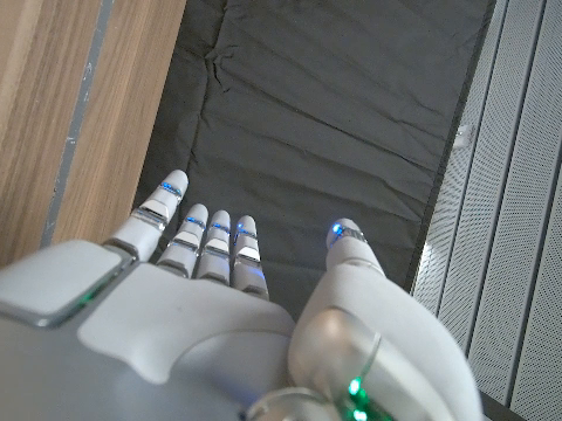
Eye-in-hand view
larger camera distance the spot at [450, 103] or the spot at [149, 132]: the spot at [450, 103]
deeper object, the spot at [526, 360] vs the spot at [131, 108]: the spot at [526, 360]
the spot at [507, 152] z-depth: 55.5 inches
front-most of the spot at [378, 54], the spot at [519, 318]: the spot at [378, 54]
